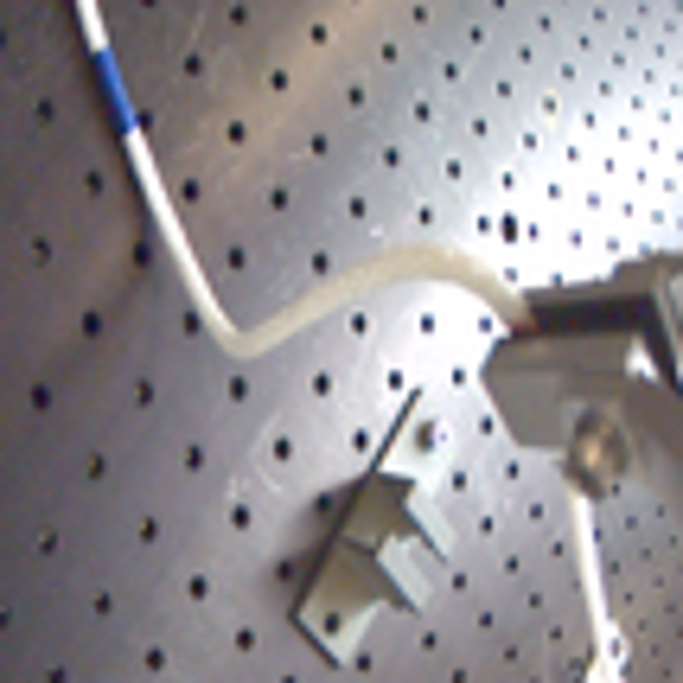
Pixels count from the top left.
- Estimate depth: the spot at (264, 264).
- About 24.4 cm
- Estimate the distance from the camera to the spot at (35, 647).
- About 19.5 cm
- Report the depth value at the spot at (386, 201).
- About 27.4 cm
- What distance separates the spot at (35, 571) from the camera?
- About 19.7 cm
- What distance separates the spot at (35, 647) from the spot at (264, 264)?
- About 12.9 cm
